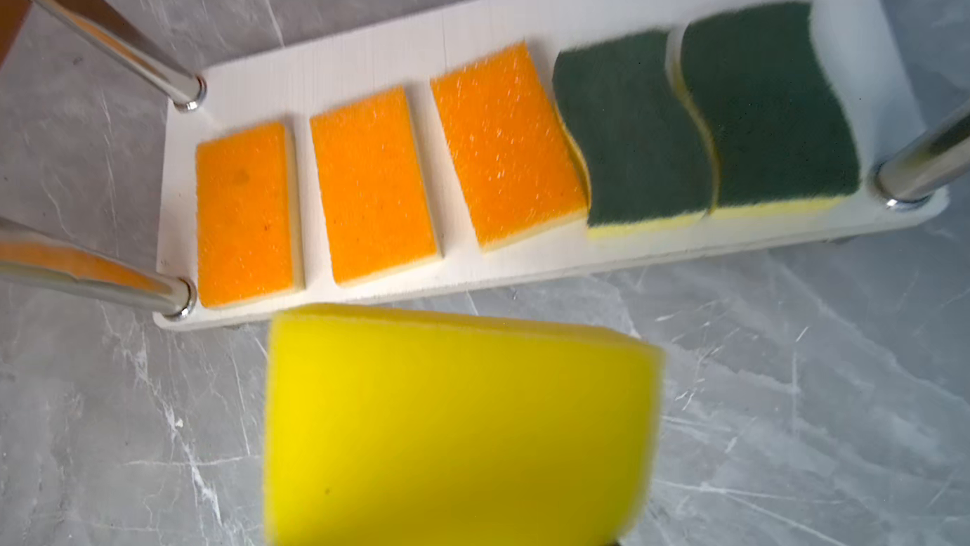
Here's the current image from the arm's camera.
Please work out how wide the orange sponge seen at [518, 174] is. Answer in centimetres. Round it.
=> 7cm
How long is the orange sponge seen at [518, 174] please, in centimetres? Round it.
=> 11cm
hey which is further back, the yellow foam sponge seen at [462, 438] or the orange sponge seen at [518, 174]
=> the orange sponge
